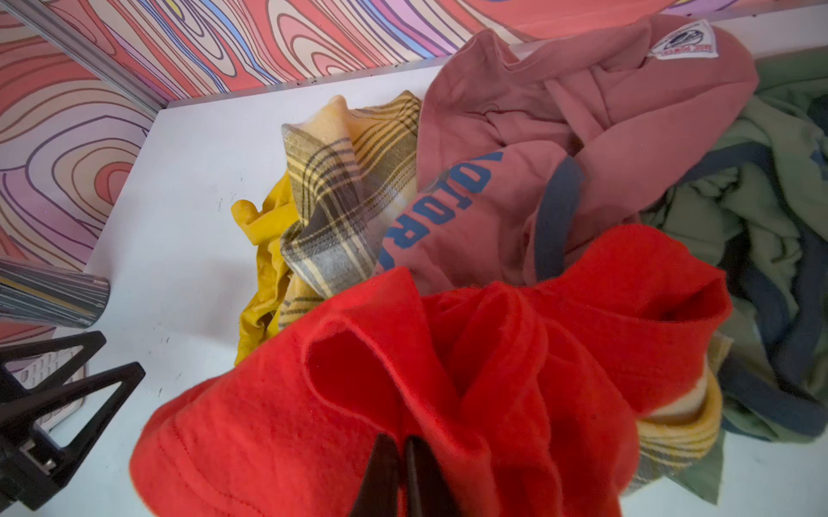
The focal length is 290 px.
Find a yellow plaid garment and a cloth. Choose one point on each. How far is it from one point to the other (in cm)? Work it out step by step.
Yellow plaid garment: pixel (352, 151), depth ≈ 19.5 cm
Cloth: pixel (591, 99), depth ≈ 23.6 cm
Difference across the image ≈ 19.6 cm
Depth difference = 23.6 - 19.5 = 4.1 cm
Distance = sqrt(difference across the image^2 + depth difference^2) = sqrt(19.6^2 + 4.1^2) = 20.0 cm
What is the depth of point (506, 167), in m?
0.20
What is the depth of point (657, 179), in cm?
17.6
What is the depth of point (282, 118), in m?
0.47
